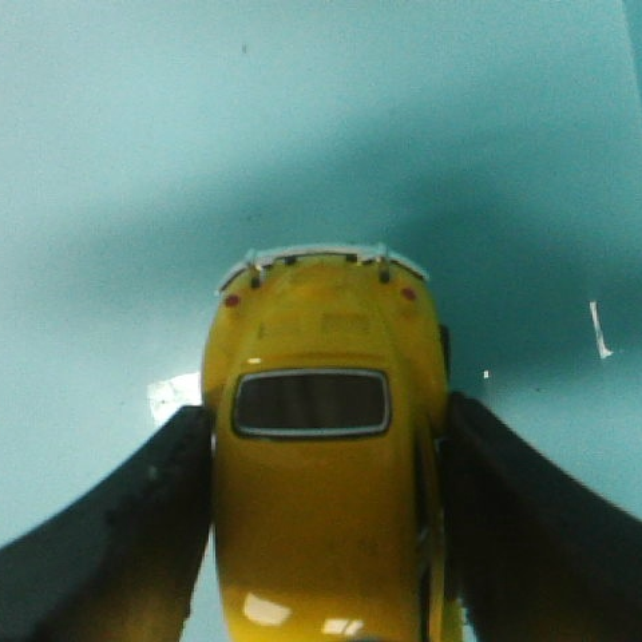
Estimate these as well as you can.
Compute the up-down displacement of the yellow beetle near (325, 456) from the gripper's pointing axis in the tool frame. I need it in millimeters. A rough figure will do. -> up: 11 mm
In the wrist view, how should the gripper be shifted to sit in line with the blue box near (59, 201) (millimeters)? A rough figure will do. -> left: 65 mm and up: 36 mm
